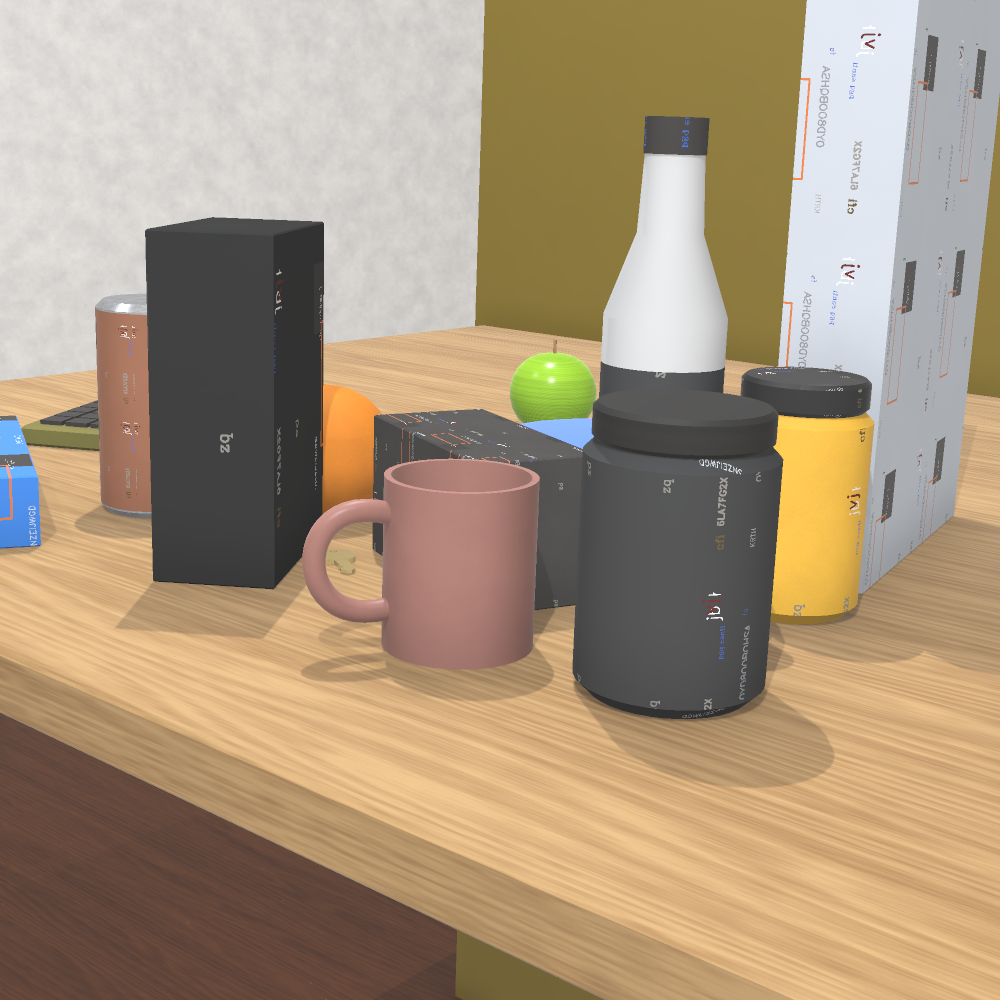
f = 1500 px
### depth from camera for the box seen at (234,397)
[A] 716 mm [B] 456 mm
A

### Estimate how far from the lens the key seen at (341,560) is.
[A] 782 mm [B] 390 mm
A

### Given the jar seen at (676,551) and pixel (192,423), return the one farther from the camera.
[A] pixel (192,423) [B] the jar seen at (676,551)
A

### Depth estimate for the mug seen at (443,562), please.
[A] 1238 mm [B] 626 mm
B

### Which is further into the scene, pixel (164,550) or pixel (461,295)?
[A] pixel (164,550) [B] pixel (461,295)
B

